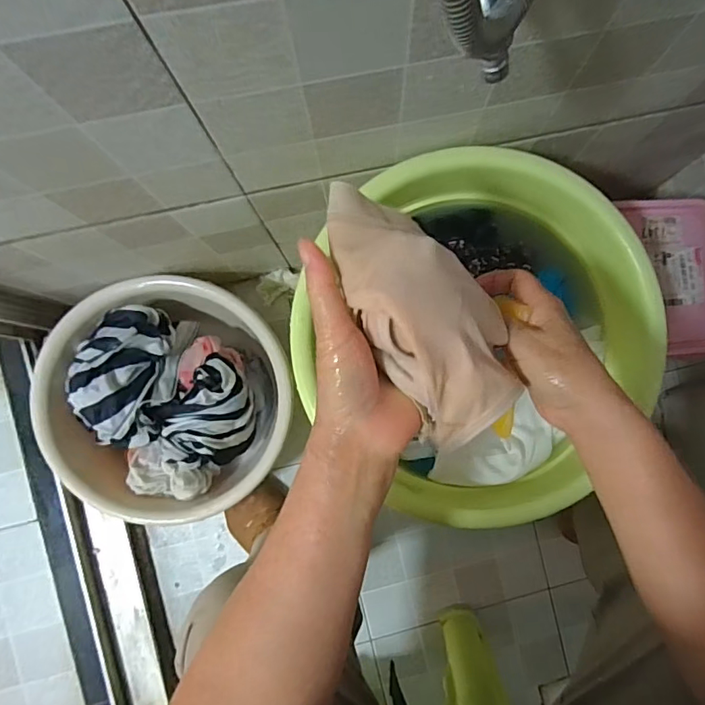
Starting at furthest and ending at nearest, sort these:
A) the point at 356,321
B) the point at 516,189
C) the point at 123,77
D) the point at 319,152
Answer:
the point at 516,189 → the point at 319,152 → the point at 123,77 → the point at 356,321

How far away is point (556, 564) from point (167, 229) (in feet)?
2.41

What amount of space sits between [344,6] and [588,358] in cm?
25.9

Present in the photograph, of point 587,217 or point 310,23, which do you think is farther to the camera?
point 587,217

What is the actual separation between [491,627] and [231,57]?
0.80m

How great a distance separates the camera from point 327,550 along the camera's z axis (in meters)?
0.29

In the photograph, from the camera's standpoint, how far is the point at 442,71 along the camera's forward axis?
372 millimetres

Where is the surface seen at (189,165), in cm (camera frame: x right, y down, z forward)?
(-12.8, -14.9, 43.2)

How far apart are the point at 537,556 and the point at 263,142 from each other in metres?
0.71

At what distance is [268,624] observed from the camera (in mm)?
277

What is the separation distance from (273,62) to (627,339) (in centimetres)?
40.4

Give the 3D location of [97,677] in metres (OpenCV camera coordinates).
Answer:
(-0.349, 0.457, 0.695)

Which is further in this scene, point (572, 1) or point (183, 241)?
point (183, 241)

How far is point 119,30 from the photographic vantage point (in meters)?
0.29

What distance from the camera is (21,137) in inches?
14.61

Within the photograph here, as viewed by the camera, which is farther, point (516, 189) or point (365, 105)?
point (516, 189)

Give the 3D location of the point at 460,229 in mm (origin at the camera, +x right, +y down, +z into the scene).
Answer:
(122, -131, 536)

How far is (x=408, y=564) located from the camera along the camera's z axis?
745 mm

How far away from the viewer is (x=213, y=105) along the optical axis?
14.33 inches

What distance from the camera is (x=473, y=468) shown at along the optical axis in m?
0.50

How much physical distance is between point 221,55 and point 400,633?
0.77 meters

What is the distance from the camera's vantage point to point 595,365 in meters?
0.31

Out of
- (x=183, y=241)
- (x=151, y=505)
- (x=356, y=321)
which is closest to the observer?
(x=356, y=321)
